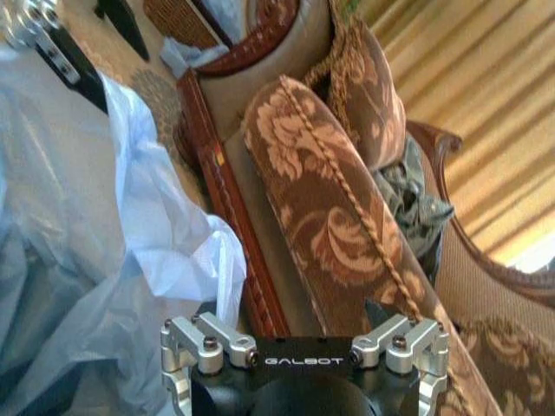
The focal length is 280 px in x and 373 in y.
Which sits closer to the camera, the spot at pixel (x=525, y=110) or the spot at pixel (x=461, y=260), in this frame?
The spot at pixel (x=461, y=260).
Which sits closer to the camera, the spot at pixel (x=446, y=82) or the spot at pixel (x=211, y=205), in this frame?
The spot at pixel (x=211, y=205).
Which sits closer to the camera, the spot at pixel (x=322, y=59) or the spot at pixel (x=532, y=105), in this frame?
The spot at pixel (x=322, y=59).
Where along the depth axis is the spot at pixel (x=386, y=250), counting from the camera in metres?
0.56 m.
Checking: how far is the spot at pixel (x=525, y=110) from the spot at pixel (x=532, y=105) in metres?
0.05 m.
